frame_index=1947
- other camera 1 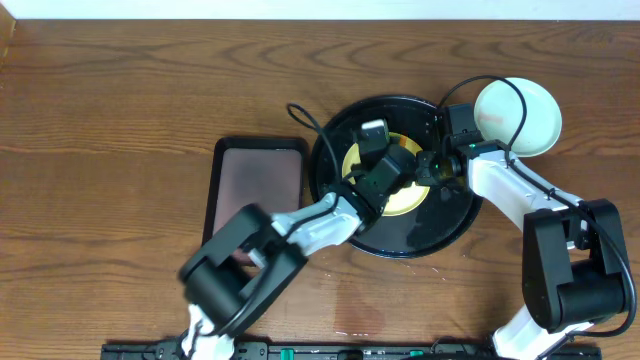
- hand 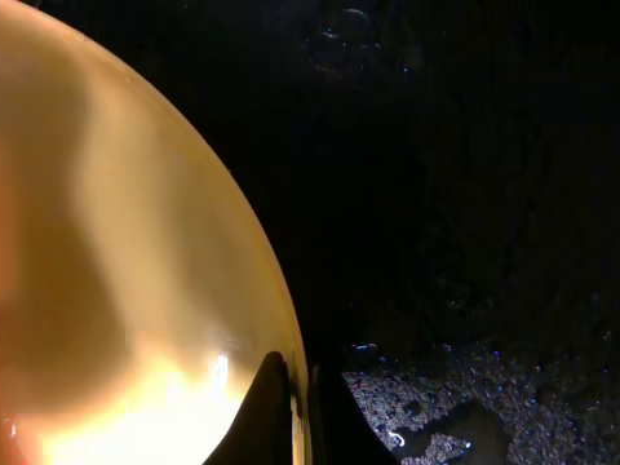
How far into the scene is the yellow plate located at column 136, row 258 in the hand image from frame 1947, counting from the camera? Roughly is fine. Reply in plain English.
10 centimeters or so.
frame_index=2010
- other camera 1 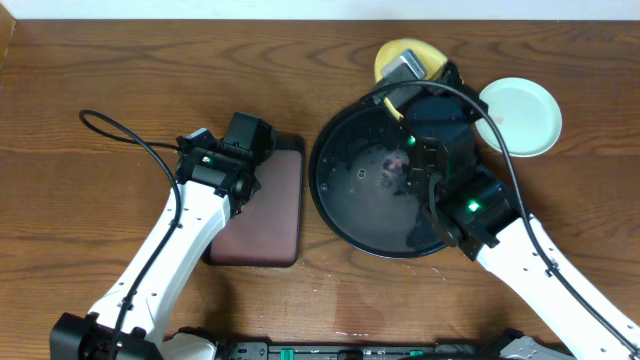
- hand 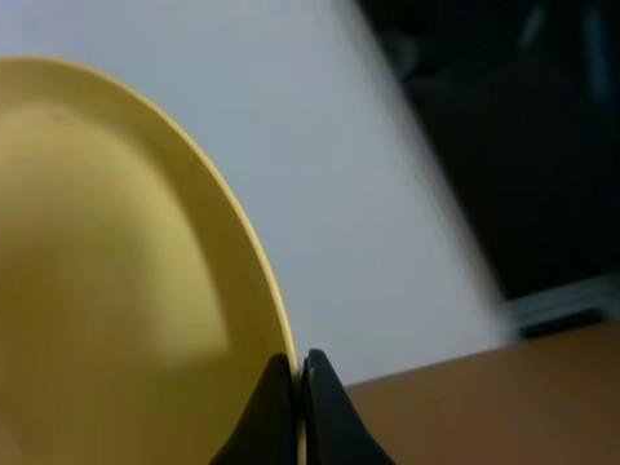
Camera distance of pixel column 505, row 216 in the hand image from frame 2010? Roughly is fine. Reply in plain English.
It's 59 centimeters away.
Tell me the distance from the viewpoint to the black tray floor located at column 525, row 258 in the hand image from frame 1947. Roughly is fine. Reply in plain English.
Approximately 10 centimeters.
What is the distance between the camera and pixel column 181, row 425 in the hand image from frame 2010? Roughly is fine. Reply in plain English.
Looks like 11 centimeters.
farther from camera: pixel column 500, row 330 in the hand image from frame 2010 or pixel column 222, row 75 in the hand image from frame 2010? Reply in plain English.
Pixel column 500, row 330 in the hand image from frame 2010.
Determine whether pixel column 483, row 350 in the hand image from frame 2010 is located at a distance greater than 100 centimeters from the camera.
No
